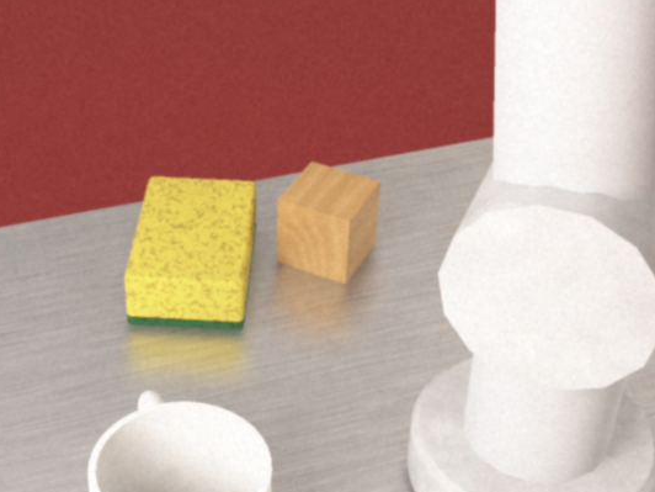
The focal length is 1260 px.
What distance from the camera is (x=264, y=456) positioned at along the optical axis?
59.6cm

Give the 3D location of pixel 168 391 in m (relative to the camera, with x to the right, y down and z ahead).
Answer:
(-0.095, 0.087, 0.750)

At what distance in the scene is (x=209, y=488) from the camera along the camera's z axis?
0.654 metres

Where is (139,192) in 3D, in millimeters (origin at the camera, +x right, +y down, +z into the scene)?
(-353, -99, 2356)

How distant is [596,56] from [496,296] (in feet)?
0.401

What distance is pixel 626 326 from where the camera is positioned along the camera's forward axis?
56.3 centimetres

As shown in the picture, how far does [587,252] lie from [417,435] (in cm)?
18.0

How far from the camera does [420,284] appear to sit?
0.844 metres

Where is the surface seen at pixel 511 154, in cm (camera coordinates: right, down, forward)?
(8.1, -4.0, 56.4)

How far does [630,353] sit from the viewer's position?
1.871 ft

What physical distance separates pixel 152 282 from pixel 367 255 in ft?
0.537

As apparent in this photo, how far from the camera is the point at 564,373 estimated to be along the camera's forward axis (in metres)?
0.590

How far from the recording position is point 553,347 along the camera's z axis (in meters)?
0.584

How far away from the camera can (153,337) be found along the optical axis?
0.789 metres

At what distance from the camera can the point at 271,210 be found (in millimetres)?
904
